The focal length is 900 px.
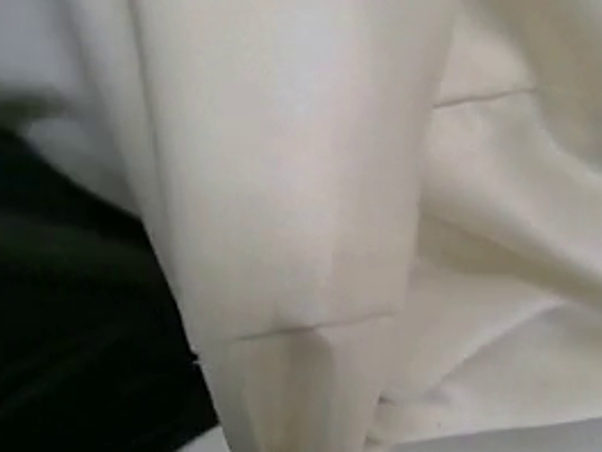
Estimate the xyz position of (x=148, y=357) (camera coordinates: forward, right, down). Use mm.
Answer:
(148, -25, 22)

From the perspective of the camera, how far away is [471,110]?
0.206 metres

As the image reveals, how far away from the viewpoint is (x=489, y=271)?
8.27 inches

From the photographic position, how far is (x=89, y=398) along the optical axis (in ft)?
0.467

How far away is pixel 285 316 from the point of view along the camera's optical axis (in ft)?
0.502

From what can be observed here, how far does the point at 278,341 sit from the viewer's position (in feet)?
0.491

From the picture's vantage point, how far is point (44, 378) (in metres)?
0.140

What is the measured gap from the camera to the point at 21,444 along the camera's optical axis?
136 mm

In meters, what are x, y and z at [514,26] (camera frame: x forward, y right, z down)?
(0.206, 0.048, -0.045)

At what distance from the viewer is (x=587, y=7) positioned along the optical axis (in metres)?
0.200

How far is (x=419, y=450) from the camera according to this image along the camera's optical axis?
27.8cm

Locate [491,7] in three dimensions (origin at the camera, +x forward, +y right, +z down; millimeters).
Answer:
(207, 43, -49)

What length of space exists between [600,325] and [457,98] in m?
0.065

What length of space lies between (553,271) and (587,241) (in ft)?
0.033
